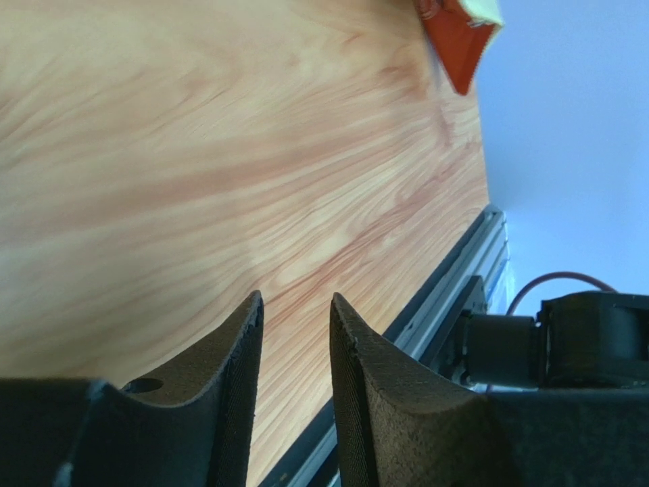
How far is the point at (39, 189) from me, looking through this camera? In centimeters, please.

11.0 cm

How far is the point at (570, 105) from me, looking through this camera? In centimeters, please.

55.9 cm

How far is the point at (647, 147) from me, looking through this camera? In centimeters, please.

54.5 cm

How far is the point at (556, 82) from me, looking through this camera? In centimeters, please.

55.5 cm

